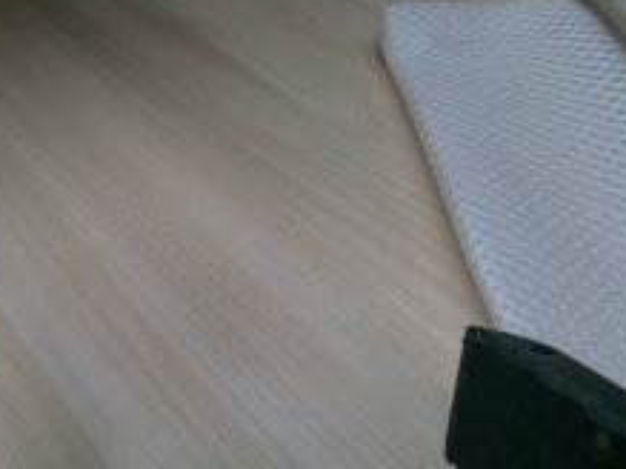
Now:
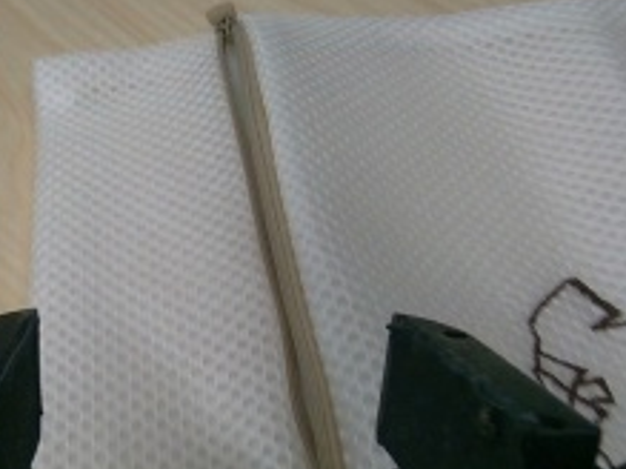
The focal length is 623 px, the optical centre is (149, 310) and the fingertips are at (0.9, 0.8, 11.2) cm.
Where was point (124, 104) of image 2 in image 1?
[488, 50]
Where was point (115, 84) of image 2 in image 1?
[471, 33]
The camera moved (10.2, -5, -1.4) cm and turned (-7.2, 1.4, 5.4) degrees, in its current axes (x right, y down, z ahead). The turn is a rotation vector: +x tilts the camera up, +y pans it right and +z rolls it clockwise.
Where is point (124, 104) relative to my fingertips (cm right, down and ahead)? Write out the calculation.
In image 1: (488, 50)
Lens distortion: small
Without the rotation = (488, 50) rotated by (7.2, -1.4, -5.4) degrees = (459, -76)
Parallax in x = 459 − 124 = 335 px
Pixels from centre = 459 − 149 = 310 px
Depth = (focal length × move right − pixels from centre × move ahead) ÷ parallax = (623 × 10.2 − 310 × (-1.4)) ÷ 335 = (6354.6 − (-434)) ÷ 335 = 6788.6 ÷ 335 = 20.3 cm
Right of the camera = (x − centre x) × depth ÷ focal length = (124 − 149) × 20.3 ÷ 623 = -0.8 cm
Down from the camera = (y − centre y) × depth ÷ focal length = (104 − 310) × 20.3 ÷ 623 = -6.7 cm
Offset = (right, down, depth) − fingertips = (-0.8, -6.7, 20.3) − (0.9, 0.8, 11.2) = (-1.7, -7.5, 9.1) cm
Between the fingers? no
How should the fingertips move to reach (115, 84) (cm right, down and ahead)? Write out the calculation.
In image 1: (471, 33)
Lens distortion: small
Without the rotation = (471, 33) rotated by (7.2, -1.4, -5.4) degrees = (441, -94)
Parallax in x = 441 − 115 = 326 px
Pixels from centre = 441 − 149 = 292 px
Depth = (focal length × move right − pixels from centre × move ahead) ÷ parallax = (623 × 10.2 − 292 × (-1.4)) ÷ 326 = (6354.6 − (-408.8)) ÷ 326 = 6763.4 ÷ 326 = 20.7 cm
Right of the camera = (x − centre x) × depth ÷ focal length = (115 − 149) × 20.7 ÷ 623 = -1.1 cm
Down from the camera = (y − centre y) × depth ÷ focal length = (84 − 310) × 20.7 ÷ 623 = -7.5 cm
Offset = (right, down, depth) − fingertips = (-1.1, -7.5, 20.7) − (0.9, 0.8, 11.2) = (-2.0, -8.3, 9.5) cm
Between the fingers? no
